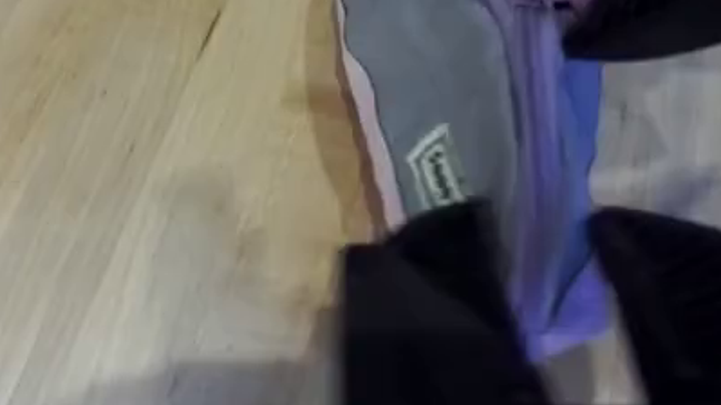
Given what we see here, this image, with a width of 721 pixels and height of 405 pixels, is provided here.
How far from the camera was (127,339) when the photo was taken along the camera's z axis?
0.276 m

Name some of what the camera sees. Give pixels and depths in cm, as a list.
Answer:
- bag (450,65): 22.4 cm

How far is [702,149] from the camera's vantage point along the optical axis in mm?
327

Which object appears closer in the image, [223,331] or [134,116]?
[223,331]

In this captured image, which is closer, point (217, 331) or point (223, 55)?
point (217, 331)

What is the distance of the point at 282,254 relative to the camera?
29.3 cm

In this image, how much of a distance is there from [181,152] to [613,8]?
0.202 meters

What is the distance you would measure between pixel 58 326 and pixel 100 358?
0.073 ft

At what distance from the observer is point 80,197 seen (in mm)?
295

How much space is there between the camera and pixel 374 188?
307 mm

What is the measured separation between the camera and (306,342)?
281 millimetres

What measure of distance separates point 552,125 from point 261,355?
0.154 metres

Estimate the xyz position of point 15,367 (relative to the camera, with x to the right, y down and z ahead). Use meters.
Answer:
(-0.136, 0.065, 0.269)

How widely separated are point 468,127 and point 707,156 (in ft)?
0.580

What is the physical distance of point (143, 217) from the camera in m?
0.294

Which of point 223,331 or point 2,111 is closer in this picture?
point 223,331

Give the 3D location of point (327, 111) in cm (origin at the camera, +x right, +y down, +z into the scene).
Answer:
(-1.5, -4.4, 31.8)

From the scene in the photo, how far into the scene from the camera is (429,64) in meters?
0.231
